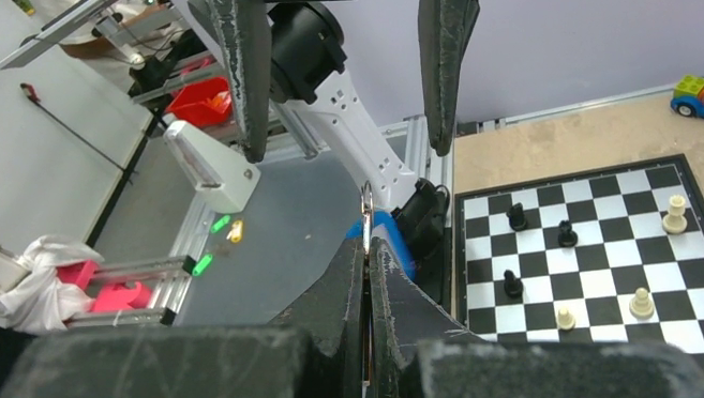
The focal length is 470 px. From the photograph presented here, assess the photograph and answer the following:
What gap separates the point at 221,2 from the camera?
0.13 metres

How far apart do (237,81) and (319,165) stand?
80.0cm

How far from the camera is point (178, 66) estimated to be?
1629 mm

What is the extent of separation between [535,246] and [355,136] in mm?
293

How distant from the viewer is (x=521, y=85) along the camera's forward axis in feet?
2.65

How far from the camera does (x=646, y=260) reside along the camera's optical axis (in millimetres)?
542

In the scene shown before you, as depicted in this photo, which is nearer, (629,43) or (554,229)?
(554,229)

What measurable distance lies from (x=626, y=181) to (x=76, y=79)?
2.92 m

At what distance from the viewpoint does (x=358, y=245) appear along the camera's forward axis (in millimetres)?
130

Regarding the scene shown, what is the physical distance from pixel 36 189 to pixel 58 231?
0.771ft

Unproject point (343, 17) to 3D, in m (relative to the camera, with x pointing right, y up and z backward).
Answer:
(-0.014, 0.305, -0.773)

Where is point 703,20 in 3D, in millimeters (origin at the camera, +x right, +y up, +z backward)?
(522, 265, -655)

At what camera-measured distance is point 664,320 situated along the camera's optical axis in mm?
496

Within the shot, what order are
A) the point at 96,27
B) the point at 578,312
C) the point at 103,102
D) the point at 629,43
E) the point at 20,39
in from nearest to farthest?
the point at 578,312, the point at 629,43, the point at 96,27, the point at 20,39, the point at 103,102

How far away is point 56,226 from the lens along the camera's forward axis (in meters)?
2.46

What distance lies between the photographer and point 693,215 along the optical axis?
0.55 m

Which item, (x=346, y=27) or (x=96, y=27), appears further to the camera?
(x=96, y=27)
